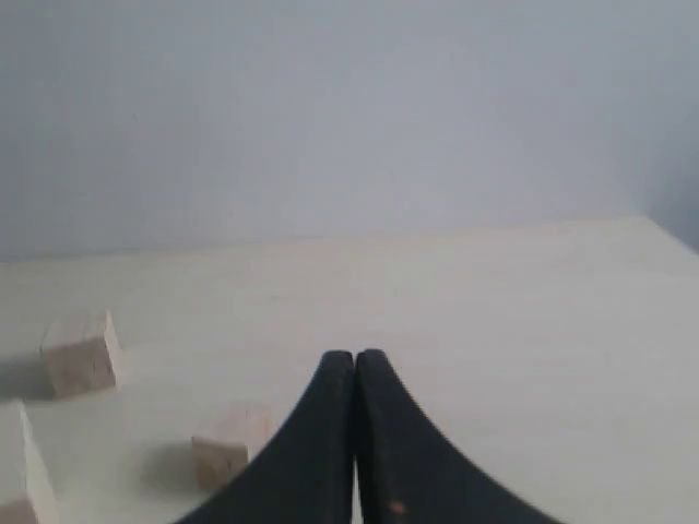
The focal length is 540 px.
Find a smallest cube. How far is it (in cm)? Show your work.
Position in the image: (81, 349)
Endpoints: (73, 317), (89, 390)
Size in pixels = sqrt((89 - 73)**2 + (390 - 317)**2) = 75 px
Real size ~ 6.5 cm
Depth = focal length * real size / size in pixels = 540 * 6.5 / 75 = 46.8 cm
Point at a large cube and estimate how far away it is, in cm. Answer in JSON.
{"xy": [18, 453], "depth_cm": 30.0}
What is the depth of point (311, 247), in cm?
70.0
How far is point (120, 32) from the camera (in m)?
0.586
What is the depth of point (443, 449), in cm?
7.8
